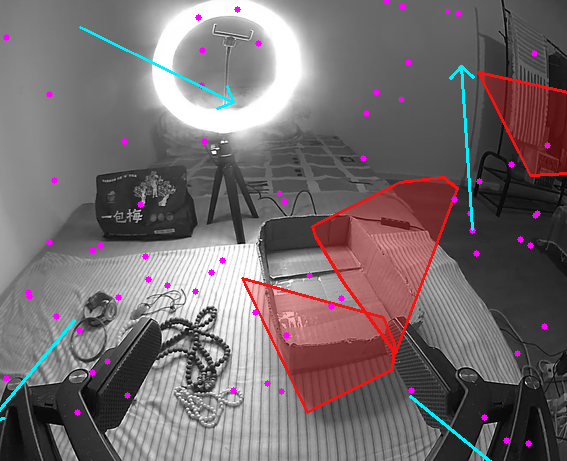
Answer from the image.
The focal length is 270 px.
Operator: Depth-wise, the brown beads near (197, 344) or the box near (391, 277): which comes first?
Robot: The brown beads
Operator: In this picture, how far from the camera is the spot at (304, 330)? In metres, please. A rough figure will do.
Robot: Approximately 0.33 m
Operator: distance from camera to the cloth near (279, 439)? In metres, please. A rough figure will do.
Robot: Approximately 0.21 m
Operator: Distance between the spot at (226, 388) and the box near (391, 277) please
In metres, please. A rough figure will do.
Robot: Approximately 0.26 m
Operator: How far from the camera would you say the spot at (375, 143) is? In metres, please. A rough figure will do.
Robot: Approximately 1.76 m
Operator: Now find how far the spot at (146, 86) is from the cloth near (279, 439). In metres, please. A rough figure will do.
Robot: Approximately 1.42 m
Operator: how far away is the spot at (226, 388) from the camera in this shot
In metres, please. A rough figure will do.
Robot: Approximately 0.26 m
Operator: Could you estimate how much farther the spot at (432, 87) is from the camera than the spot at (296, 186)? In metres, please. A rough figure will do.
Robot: Approximately 0.68 m
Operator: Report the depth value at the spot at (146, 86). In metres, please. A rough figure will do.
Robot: Approximately 1.05 m
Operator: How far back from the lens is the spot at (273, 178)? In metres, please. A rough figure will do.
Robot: Approximately 0.90 m
